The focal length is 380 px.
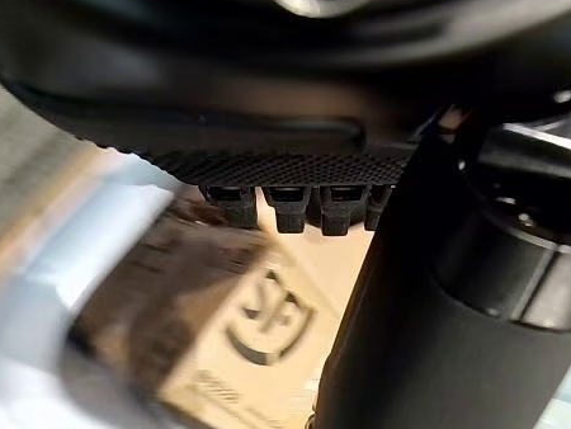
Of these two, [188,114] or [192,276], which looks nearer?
[188,114]

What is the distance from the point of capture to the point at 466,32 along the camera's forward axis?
0.046 m

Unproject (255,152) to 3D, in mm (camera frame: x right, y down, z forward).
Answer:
(-5, -11, 72)

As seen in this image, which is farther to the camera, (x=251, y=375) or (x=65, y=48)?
(x=251, y=375)

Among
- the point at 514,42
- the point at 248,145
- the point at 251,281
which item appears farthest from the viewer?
the point at 251,281

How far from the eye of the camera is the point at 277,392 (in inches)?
12.47

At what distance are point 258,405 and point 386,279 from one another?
28.6 cm

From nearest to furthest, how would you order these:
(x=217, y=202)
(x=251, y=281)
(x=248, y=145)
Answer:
(x=248, y=145) → (x=217, y=202) → (x=251, y=281)

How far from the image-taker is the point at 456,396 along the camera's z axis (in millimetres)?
57

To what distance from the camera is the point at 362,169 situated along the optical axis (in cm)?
8.0

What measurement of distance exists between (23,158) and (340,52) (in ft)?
2.000

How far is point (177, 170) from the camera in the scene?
89 mm

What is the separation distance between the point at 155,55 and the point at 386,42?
0.029 metres

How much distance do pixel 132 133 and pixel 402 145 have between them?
1.74 inches

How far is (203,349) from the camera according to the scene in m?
0.273

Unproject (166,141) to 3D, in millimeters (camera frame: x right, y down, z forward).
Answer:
(-20, -12, 69)

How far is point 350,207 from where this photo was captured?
0.403ft

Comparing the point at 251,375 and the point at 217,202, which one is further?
the point at 251,375

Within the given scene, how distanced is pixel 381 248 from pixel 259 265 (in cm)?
24.6

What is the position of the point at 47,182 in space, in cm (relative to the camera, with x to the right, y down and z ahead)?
(-32.1, -4.1, 56.2)

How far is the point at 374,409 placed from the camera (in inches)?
2.51

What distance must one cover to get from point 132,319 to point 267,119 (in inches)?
12.46

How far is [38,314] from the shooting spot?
0.570 feet
